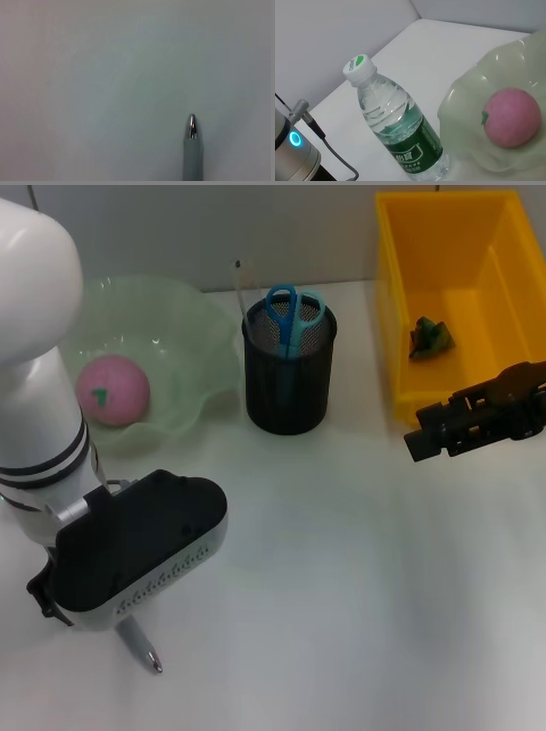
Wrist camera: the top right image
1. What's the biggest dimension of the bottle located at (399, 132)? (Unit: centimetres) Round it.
18
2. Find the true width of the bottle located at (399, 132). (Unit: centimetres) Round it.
6
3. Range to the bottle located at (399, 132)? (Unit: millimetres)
442
